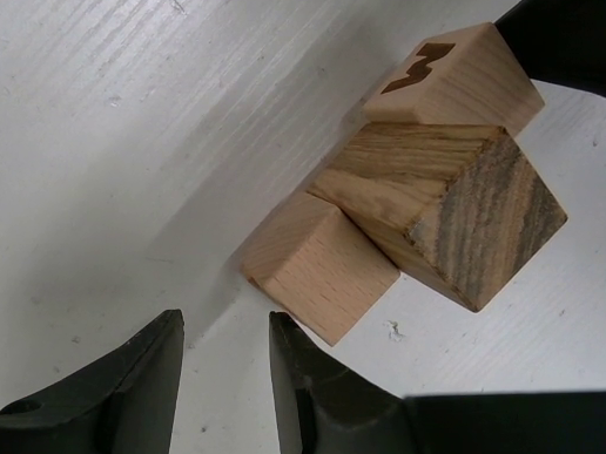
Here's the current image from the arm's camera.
1. Which way to the darker striped block @ column 443, row 207 from the tool tip, left or right?
A: left
B: right
B
2. Which way to the pale lettered cube @ column 455, row 81 from the tool tip, left or right?
A: left
B: right
B
